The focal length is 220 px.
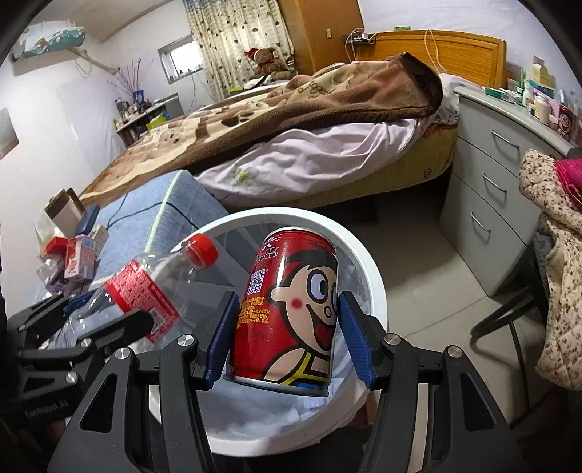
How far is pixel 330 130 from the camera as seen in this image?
0.53 m

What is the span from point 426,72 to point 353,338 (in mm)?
702

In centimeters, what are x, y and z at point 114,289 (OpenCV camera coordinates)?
(-10.9, 3.1, 11.0)

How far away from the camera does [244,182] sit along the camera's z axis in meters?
0.53

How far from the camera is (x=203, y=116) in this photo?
1.05 meters

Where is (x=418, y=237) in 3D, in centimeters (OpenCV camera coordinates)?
(51.3, -1.3, 75.5)

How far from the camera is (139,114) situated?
1844mm

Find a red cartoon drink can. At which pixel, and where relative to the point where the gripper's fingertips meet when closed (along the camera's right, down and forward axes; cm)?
[287,313], offset (0.0, -0.7, -4.1)

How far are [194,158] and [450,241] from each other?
0.91 metres

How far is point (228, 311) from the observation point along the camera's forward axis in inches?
3.76

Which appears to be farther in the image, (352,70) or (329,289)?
(352,70)

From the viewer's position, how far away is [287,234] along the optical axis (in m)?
0.12

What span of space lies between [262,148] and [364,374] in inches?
21.99

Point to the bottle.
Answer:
(146, 291)

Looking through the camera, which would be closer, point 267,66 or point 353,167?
point 353,167

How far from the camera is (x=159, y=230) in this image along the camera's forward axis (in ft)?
0.99

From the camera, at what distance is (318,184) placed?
0.52 meters

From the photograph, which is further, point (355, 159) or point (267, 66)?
point (267, 66)

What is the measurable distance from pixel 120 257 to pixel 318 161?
459 millimetres
